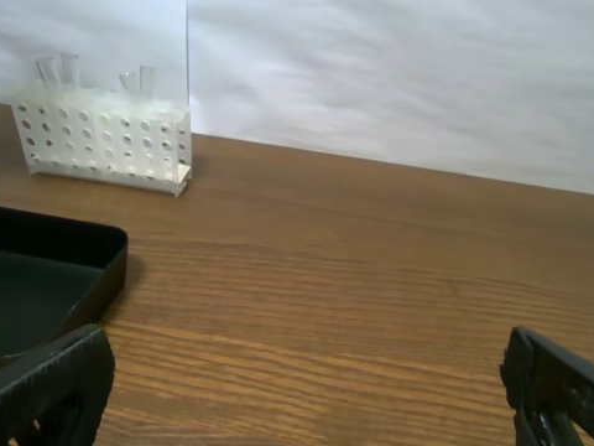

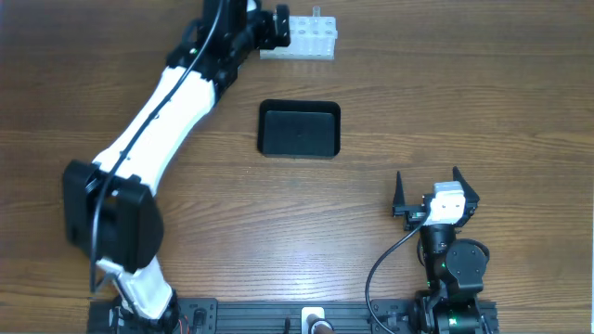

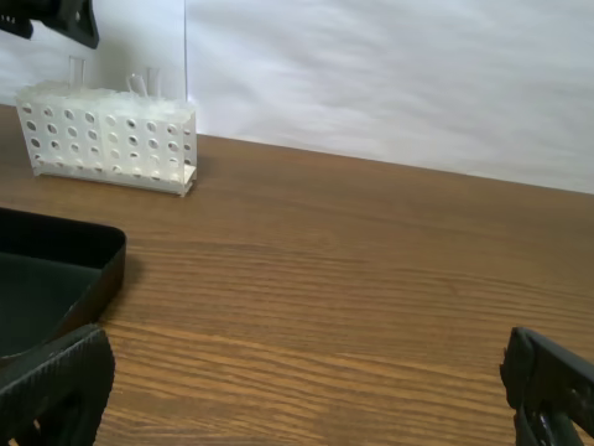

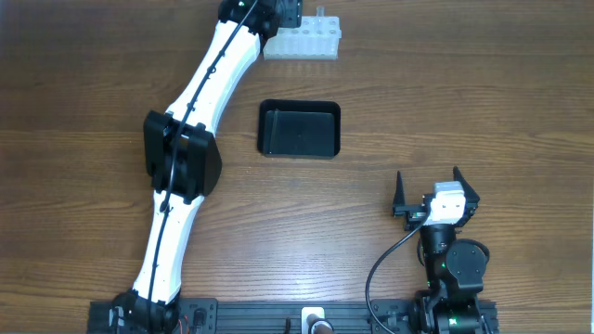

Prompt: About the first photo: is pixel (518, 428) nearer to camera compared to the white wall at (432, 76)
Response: Yes.

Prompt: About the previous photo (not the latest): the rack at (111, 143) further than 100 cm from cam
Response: No.

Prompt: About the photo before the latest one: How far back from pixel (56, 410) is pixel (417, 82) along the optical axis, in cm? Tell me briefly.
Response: My estimate is 47.9 cm.

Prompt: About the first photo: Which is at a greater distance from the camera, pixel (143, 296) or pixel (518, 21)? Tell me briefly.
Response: Pixel (518, 21) is the farther one.

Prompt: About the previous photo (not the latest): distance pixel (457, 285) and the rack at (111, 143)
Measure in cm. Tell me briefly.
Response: About 39.6 cm.

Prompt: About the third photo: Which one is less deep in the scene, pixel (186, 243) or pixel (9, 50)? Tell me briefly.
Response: Pixel (186, 243), by the look of it.

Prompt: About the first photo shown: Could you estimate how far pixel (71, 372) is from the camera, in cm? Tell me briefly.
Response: Depth: 8.4 cm.

